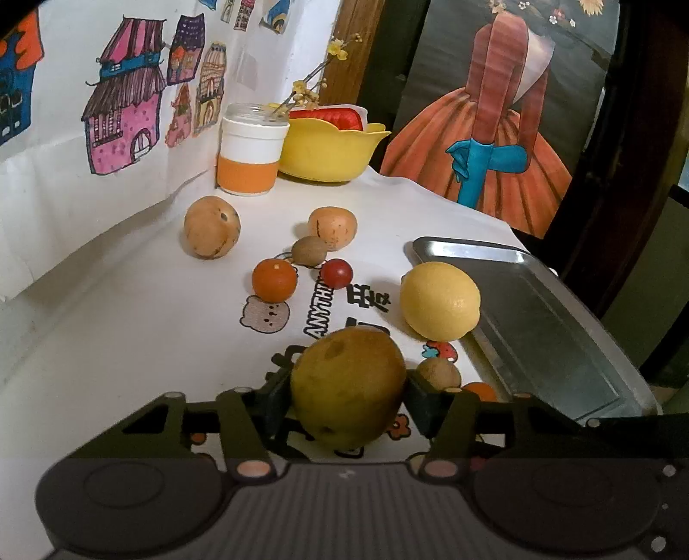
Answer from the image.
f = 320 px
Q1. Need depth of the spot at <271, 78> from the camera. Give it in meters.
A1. Around 0.434 m

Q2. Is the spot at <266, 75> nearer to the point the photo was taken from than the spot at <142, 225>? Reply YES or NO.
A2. NO

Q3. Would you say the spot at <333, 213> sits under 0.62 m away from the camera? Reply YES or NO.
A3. YES

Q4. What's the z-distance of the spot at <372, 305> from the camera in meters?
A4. Around 0.250 m

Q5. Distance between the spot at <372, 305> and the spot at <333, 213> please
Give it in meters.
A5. Around 0.096 m

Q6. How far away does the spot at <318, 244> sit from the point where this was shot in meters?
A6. Around 0.264 m

